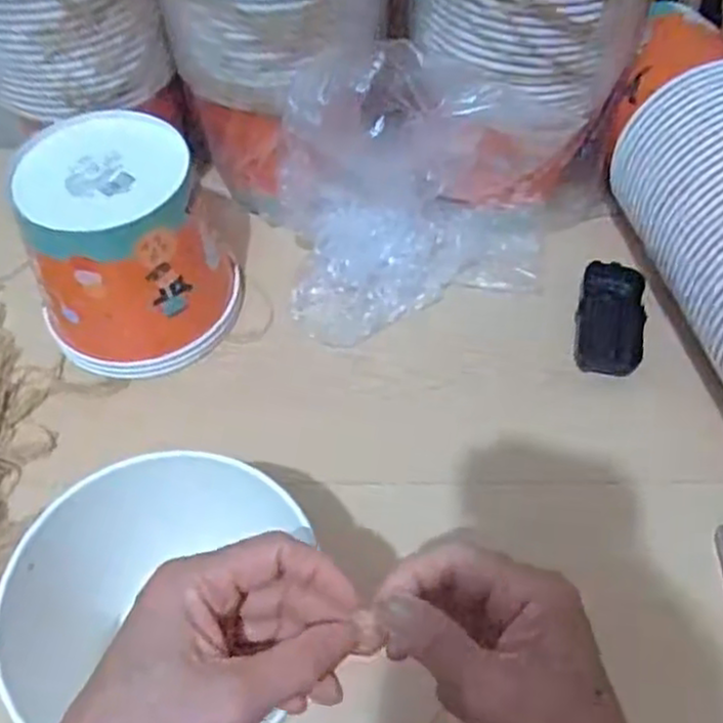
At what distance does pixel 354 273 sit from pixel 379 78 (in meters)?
0.164

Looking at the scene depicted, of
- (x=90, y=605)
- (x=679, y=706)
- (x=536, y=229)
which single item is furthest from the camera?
(x=536, y=229)

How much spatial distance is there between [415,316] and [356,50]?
225 mm

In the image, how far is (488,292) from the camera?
651 mm

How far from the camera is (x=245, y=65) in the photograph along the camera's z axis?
0.569 m

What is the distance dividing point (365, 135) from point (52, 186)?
0.236 metres

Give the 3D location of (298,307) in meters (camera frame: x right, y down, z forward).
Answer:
(-0.054, -0.047, 0.631)

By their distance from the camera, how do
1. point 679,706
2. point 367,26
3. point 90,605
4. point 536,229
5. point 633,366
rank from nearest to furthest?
point 90,605 < point 679,706 < point 367,26 < point 633,366 < point 536,229

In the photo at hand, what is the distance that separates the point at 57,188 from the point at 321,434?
0.938 feet

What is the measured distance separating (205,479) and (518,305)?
353mm

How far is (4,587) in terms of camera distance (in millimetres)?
369

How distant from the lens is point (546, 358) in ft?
2.047

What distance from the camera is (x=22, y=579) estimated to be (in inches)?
14.50

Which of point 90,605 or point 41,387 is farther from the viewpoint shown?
point 41,387

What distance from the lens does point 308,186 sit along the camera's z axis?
2.010 feet

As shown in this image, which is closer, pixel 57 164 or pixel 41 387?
pixel 57 164

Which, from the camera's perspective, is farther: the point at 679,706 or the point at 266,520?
the point at 679,706

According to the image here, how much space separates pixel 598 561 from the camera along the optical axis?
0.531 metres

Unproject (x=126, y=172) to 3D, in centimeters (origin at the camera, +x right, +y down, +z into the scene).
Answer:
(-17.7, -14.2, 55.0)

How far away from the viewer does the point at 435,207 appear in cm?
64.9

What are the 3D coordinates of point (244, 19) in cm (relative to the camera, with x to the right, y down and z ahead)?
(-8.9, -25.8, 55.2)

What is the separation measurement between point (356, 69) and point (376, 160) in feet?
0.233

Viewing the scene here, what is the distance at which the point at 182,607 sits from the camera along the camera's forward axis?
30.1 cm
